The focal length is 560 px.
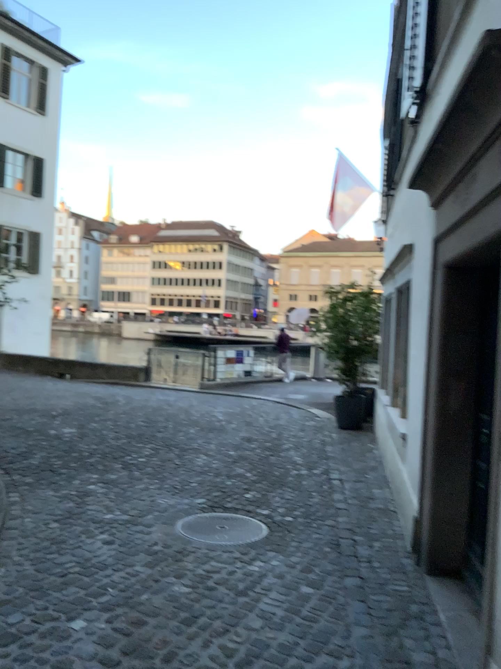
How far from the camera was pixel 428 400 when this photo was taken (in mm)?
3695

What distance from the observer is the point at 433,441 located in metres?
3.57

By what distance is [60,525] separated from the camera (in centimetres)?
399

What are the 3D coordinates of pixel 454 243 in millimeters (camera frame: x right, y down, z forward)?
(1129, -464, 3094)

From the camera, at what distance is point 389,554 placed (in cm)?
391

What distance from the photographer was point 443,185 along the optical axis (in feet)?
10.8

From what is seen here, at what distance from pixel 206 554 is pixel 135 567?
0.50 m

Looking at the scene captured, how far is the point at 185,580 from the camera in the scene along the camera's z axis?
3287 millimetres

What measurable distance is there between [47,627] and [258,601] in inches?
43.3

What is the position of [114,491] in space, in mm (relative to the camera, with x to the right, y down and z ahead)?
(-1157, 1408, 4816)

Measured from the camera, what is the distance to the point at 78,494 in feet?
15.3

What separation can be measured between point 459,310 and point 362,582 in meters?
1.79

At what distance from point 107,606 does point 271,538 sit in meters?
1.47

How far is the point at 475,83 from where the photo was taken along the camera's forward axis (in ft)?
7.36

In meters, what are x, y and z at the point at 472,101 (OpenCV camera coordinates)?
(0.96, -0.96, 2.40)

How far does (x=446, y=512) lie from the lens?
350cm
